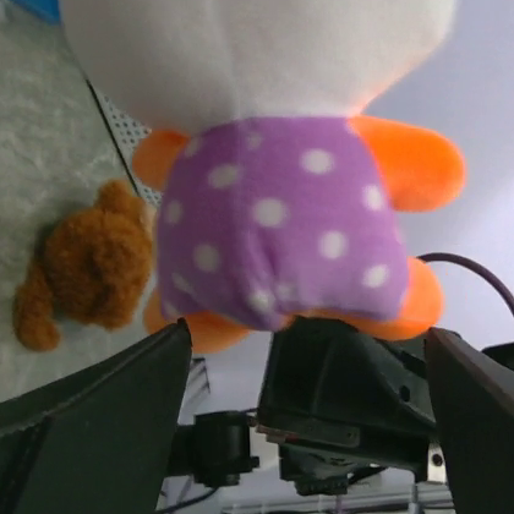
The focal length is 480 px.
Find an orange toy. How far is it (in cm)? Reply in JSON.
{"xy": [89, 272], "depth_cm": 42.9}
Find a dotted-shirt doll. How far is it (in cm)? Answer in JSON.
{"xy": [252, 78], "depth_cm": 12.3}
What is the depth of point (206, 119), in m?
0.13
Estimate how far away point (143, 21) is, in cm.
11.6
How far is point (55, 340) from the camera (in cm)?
43.9
